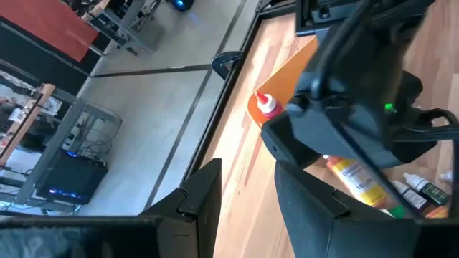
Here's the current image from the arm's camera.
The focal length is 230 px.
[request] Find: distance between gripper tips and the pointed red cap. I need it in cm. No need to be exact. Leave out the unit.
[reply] 27
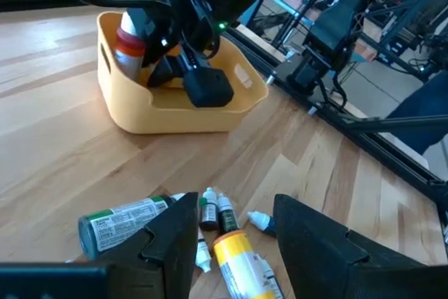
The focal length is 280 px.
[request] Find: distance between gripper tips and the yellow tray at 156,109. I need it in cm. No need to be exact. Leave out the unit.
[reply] 22
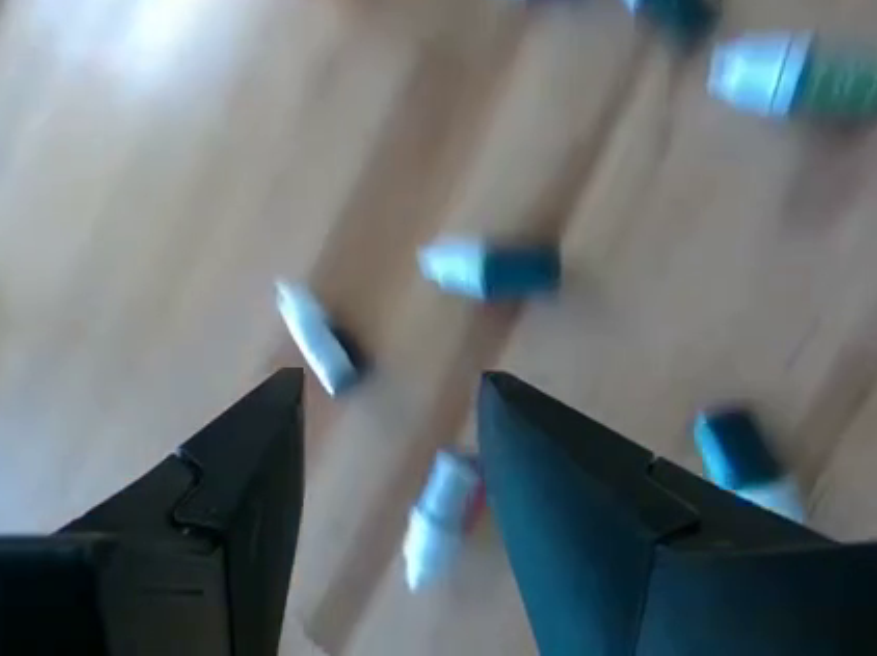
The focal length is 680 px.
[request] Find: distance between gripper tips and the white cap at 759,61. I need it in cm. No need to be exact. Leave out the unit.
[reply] 18
